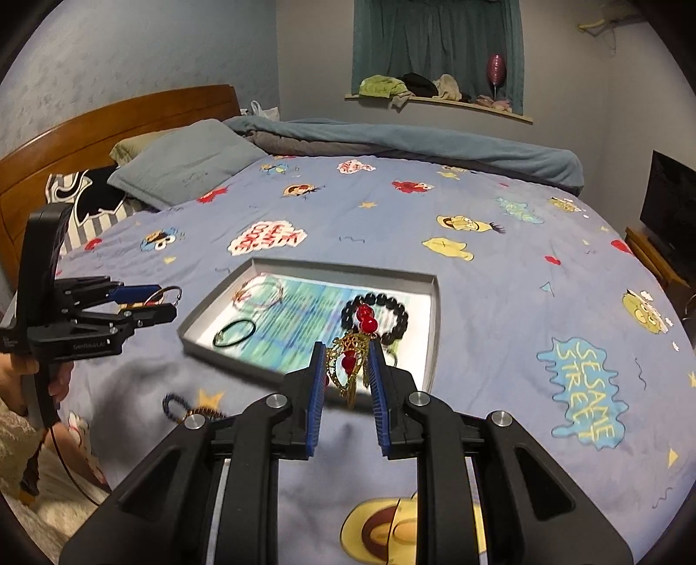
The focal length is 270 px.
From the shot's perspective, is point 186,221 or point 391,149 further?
point 391,149

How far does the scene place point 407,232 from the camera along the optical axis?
52.2cm

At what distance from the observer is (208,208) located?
0.689 m

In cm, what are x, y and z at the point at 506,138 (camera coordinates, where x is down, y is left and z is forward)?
(-122.2, -134.8, 168.4)

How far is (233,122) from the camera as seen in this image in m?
1.240

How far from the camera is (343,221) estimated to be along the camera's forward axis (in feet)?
1.902

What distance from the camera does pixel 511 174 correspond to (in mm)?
915

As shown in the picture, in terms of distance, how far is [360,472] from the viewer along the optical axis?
18.3cm

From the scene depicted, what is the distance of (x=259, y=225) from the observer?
23.11 inches

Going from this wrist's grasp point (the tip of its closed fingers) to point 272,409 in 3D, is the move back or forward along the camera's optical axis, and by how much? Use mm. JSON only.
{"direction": "back", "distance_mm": 58}

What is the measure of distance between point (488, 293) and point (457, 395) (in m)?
0.184

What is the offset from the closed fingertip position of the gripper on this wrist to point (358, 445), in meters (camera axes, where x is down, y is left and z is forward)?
(0.103, -0.011, 0.073)

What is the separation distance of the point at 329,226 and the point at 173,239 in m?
0.391

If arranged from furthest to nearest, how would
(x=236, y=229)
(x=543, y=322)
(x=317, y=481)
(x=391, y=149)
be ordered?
(x=391, y=149), (x=236, y=229), (x=543, y=322), (x=317, y=481)

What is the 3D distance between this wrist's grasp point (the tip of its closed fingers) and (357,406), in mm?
130

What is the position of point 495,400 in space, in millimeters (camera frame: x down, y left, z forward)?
(116, -152, 221)

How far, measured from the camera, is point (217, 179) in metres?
0.889

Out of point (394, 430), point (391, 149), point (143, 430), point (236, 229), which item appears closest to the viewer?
point (394, 430)

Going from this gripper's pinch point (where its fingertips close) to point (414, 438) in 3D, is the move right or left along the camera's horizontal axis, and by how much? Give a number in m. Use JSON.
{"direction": "right", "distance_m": 0.018}

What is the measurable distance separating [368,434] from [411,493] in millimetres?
67

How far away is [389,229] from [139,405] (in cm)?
53.0

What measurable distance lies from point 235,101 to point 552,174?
198.4 centimetres

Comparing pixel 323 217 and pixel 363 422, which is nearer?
pixel 363 422

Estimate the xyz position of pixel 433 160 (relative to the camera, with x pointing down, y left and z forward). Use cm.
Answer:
(-54.6, -38.7, 104.0)

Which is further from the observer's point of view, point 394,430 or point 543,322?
point 543,322

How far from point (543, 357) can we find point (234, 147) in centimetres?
136.0

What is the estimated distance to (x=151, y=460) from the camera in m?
0.043
